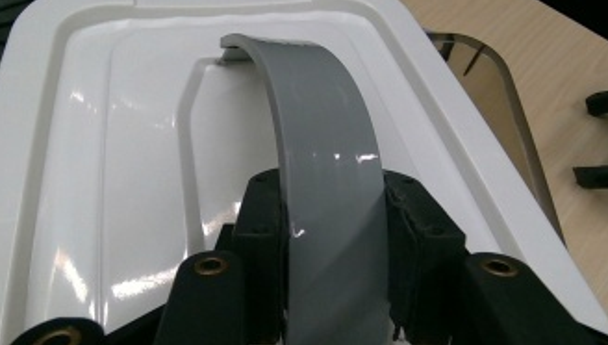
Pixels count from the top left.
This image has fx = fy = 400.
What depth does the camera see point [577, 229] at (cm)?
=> It's 37.0 cm away.
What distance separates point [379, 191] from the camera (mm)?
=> The depth is 93 mm.
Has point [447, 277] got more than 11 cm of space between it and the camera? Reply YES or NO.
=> NO.
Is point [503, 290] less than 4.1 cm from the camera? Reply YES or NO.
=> NO.
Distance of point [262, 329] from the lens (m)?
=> 0.079 m, roughly.
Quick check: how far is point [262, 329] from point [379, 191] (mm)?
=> It comes to 39 mm.
